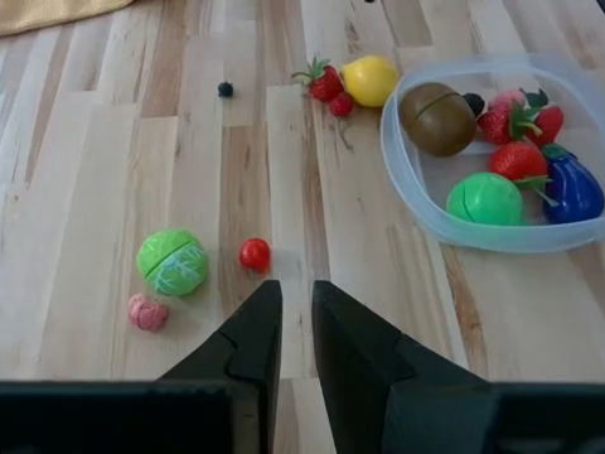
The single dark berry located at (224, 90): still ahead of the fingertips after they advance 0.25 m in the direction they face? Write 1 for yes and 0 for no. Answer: 1
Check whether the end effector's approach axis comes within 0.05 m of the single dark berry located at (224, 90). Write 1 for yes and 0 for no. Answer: 0
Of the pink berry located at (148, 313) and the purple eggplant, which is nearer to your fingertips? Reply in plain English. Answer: Go with the pink berry.
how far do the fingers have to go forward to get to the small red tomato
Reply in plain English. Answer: 0.181 m.
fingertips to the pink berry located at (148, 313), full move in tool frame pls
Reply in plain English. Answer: Go 0.094 m left, 0.097 m down and 0.153 m forward.
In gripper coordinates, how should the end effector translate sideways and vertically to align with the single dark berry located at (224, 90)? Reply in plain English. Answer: You'd move 0.052 m left and 0.049 m up.
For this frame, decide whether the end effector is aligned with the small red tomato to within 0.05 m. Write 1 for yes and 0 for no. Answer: 0
